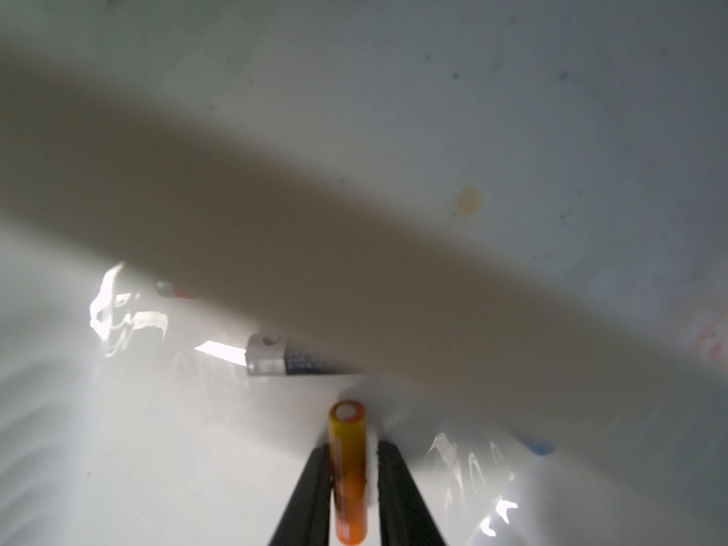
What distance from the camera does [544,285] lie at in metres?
0.078

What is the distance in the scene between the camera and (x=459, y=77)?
65 mm

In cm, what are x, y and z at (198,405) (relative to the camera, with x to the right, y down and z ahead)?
(-4.6, 3.4, 8.1)

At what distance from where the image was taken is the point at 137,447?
0.083 m

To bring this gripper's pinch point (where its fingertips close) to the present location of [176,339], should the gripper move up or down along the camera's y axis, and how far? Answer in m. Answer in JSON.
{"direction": "up", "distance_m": 0.037}

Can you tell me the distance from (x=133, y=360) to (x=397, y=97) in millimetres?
87

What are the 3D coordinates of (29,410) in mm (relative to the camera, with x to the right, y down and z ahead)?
(-90, 34, 75)

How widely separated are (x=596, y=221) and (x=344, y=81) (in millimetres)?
63

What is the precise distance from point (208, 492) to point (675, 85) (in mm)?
151

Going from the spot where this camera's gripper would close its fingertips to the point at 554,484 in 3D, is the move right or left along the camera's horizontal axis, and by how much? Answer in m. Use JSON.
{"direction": "right", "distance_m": 0.064}

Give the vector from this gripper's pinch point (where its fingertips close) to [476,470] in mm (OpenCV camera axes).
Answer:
(40, 3, 1)

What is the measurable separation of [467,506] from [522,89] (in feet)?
0.359

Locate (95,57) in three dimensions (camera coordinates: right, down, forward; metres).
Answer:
(-0.054, -0.041, 0.059)

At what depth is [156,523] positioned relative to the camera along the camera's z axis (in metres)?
0.093

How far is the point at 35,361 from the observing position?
0.236 feet

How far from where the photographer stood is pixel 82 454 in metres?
0.083

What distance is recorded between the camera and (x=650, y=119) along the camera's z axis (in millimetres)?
69

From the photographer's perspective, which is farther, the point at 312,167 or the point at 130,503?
the point at 130,503

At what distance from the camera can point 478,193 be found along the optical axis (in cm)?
7.1

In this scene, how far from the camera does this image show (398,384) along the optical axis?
0.280 feet

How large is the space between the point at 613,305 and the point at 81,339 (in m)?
0.133

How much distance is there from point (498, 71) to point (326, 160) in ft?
0.126

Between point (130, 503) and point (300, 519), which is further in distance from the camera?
point (130, 503)

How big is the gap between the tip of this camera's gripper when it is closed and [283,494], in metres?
0.023

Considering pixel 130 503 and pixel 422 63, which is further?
pixel 130 503
